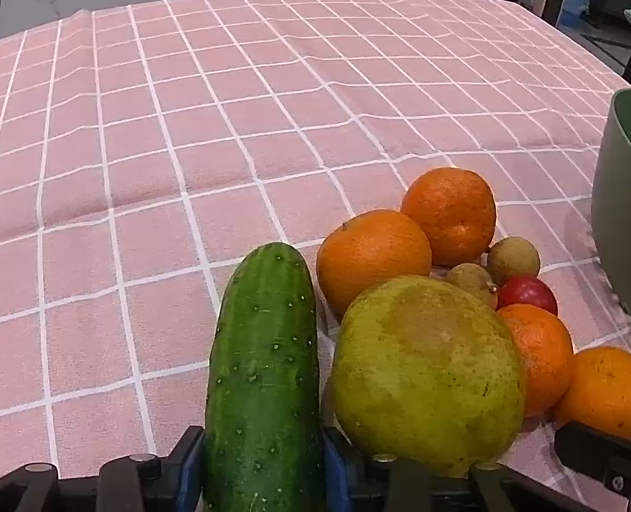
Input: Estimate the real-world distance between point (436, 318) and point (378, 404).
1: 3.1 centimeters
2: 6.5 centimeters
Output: 1: 3.1 centimeters
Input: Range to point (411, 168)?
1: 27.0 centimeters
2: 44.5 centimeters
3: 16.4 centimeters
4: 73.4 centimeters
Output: 1: 27.0 centimeters
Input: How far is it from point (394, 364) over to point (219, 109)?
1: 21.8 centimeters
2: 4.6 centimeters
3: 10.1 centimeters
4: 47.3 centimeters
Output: 1: 21.8 centimeters
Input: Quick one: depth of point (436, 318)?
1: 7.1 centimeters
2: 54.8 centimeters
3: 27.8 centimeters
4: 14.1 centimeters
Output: 4: 14.1 centimeters
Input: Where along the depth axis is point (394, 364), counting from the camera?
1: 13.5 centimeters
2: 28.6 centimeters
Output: 1: 13.5 centimeters
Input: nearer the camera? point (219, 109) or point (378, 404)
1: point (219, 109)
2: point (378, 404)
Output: 2: point (378, 404)
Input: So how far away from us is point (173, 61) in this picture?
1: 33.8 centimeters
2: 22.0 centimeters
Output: 1: 33.8 centimeters
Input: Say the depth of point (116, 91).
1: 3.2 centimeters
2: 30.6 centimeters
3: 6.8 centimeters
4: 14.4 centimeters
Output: 2: 30.6 centimeters
